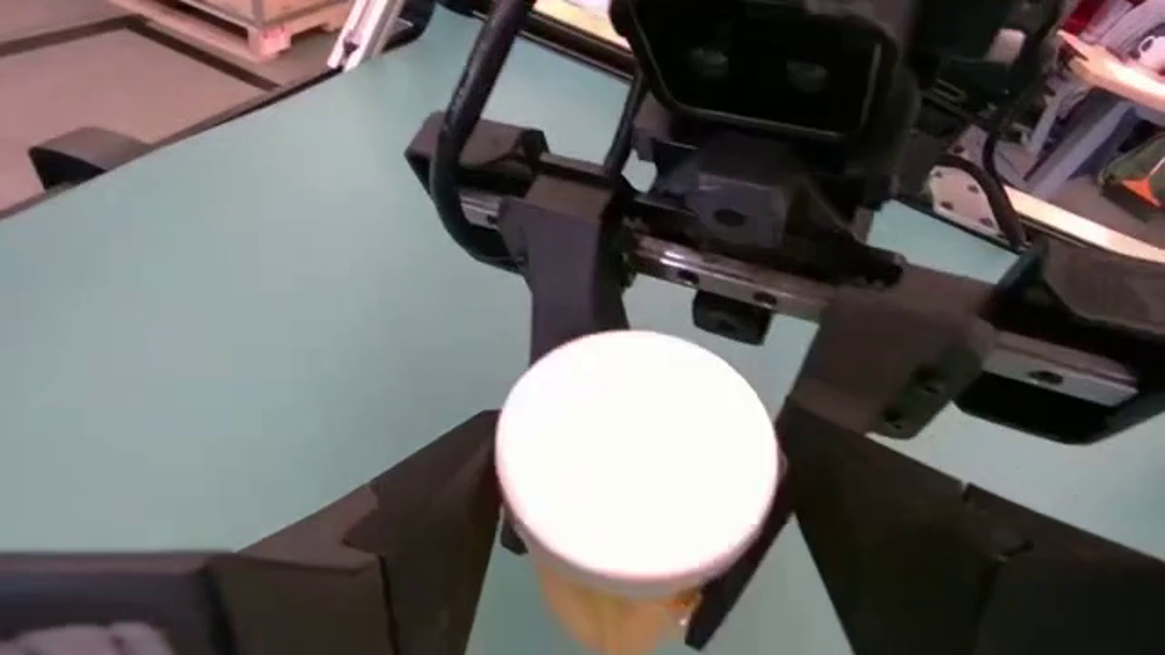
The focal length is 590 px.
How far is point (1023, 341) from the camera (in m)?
0.11
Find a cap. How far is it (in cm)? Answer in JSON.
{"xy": [636, 453], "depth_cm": 8.8}
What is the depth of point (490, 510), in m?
0.09
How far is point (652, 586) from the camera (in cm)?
8.0
